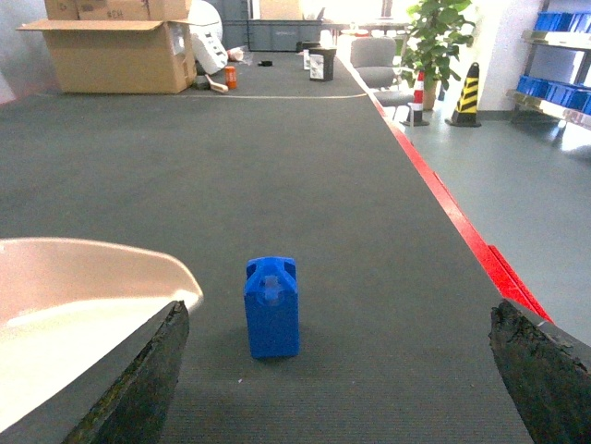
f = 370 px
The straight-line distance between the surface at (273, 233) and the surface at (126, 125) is 28.8 in.
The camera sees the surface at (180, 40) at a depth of 55.8 in.
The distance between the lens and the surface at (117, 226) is 22.2 in.
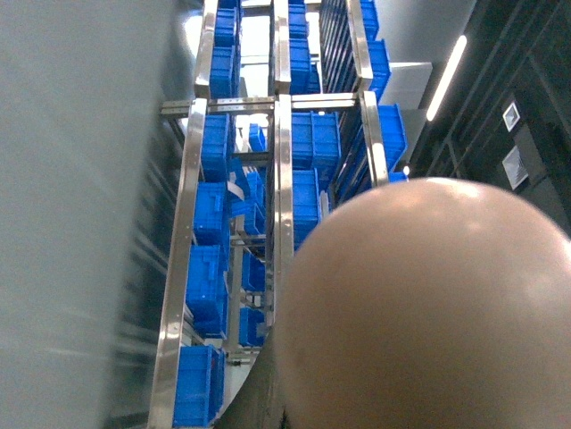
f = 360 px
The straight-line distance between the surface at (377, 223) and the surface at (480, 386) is 1.3 in.
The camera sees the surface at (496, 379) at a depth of 2.4 in.
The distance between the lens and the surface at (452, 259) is 2.6 in.
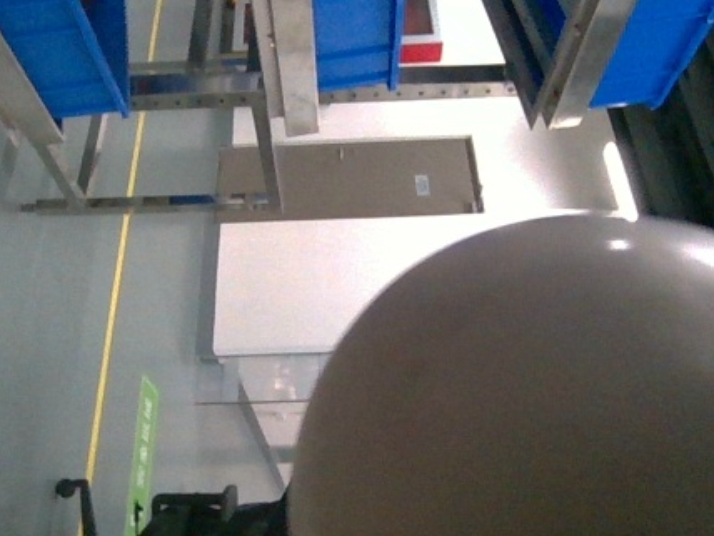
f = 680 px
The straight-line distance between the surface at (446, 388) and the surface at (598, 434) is 0.7 in.
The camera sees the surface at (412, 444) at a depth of 3.2 in.
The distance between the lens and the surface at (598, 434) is 3.0 in.
